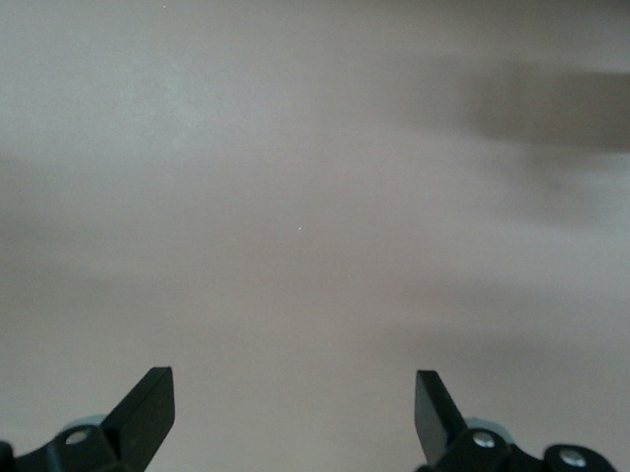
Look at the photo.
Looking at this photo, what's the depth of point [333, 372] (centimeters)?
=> 57.6 centimeters
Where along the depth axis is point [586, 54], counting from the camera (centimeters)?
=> 49.9 centimeters
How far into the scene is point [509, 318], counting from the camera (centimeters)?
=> 55.1 centimeters
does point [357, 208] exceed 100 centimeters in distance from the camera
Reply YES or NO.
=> NO
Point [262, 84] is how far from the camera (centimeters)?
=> 52.8 centimeters
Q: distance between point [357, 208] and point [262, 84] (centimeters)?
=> 20.1 centimeters
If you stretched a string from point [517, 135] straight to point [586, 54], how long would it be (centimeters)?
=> 12.8 centimeters
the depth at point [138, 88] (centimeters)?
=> 53.9 centimeters
